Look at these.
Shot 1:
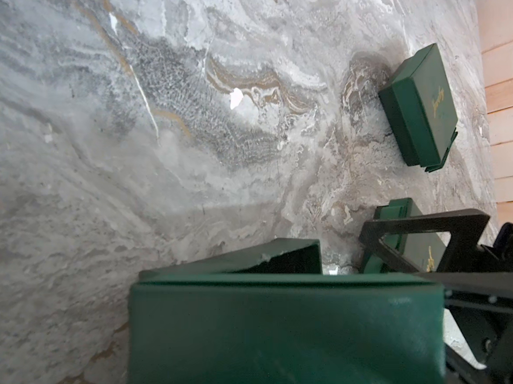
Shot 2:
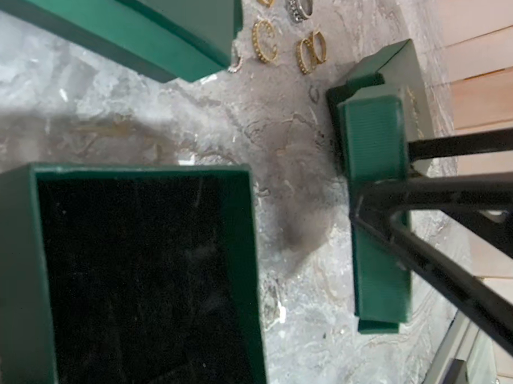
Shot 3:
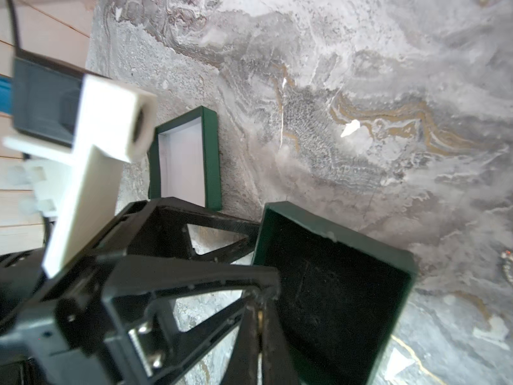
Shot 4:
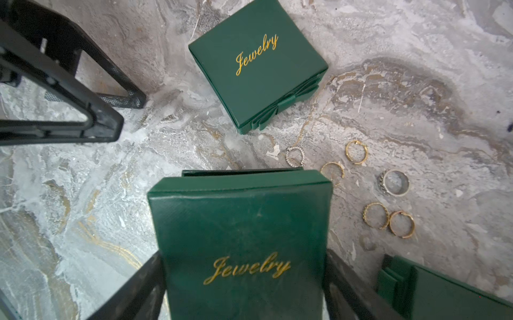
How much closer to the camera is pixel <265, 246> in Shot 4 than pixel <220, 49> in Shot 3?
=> 0.121 m
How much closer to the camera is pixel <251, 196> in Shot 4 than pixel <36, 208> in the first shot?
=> 0.035 m
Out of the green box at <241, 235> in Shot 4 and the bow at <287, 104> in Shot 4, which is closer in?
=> the green box
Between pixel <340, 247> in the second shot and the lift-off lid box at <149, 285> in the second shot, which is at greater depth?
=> pixel <340, 247> in the second shot
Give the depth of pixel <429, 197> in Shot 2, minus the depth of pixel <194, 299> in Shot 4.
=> 0.069 m
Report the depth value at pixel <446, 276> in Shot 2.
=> 0.155 m
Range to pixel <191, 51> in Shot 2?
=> 0.118 m
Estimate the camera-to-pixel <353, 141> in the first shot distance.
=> 0.236 m
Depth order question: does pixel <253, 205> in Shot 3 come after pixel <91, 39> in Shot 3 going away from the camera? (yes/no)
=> no
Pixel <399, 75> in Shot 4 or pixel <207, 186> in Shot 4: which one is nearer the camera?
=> pixel <207, 186> in Shot 4
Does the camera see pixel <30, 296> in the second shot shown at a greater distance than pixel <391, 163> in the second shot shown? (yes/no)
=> no
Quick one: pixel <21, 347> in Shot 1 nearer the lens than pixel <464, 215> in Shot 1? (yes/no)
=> yes
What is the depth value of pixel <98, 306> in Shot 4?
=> 0.166 m
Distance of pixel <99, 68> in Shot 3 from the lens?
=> 0.357 m
